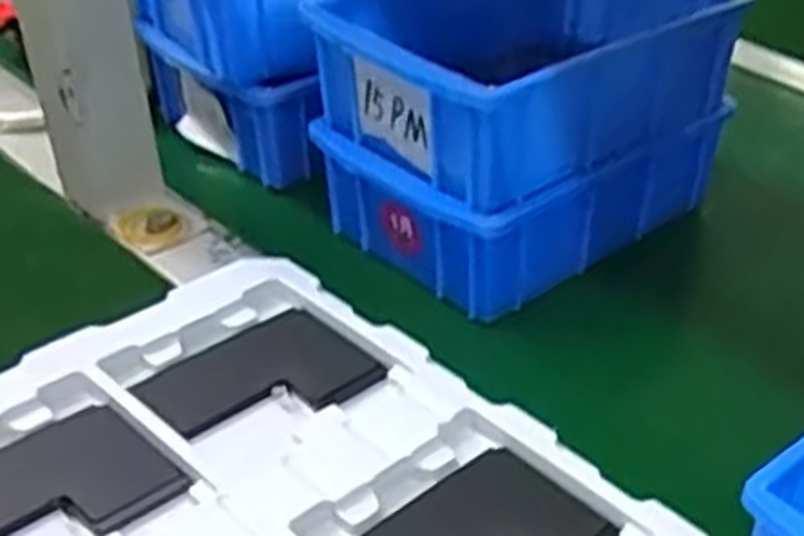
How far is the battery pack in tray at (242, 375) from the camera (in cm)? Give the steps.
Opposite edges: (130, 390), (386, 371)
Physical size ≈ 11.2 cm
Size in pixels = √((386 - 130)² + (390 - 371)²) = 257 px
Focal length ≈ 1050 px
Depth = focal length · physical size / size in pixels = 1050 · 11.2 / 257 = 45.8 cm
